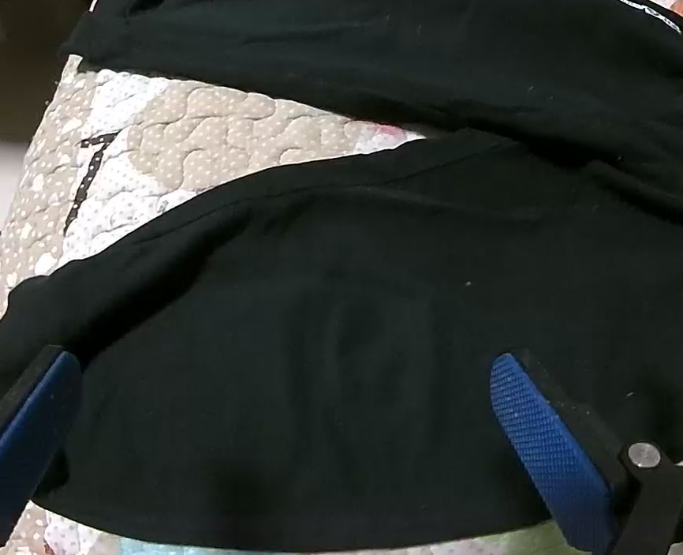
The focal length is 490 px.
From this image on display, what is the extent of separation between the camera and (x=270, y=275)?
0.671 ft

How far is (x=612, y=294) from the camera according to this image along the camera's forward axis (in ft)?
0.752

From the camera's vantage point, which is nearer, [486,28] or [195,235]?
[195,235]

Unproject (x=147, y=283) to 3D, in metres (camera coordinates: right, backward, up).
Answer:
(-0.079, -0.188, -0.004)

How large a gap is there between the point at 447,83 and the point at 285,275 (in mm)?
143

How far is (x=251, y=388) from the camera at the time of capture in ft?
0.611

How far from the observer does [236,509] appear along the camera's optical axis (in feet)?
0.554

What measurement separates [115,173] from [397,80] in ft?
0.521

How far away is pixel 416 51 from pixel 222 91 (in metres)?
0.122

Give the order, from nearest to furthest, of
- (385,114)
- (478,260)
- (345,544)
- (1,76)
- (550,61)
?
(345,544)
(478,260)
(385,114)
(550,61)
(1,76)

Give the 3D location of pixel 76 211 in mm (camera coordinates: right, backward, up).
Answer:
(-135, -221, 31)

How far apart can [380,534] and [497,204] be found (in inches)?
6.48

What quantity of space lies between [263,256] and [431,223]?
3.16 inches

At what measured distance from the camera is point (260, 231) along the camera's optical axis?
20.9 cm

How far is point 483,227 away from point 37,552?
0.258 meters

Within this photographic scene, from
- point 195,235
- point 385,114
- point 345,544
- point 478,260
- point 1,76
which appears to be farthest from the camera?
point 1,76

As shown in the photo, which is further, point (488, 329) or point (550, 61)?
point (550, 61)

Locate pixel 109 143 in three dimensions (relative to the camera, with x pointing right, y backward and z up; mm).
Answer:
(-126, -234, 71)

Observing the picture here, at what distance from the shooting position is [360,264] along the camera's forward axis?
0.694 ft

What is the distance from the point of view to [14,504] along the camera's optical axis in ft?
0.229

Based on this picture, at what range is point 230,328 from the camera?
0.639ft

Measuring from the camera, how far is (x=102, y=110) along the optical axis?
0.245 meters

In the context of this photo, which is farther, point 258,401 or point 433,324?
point 433,324
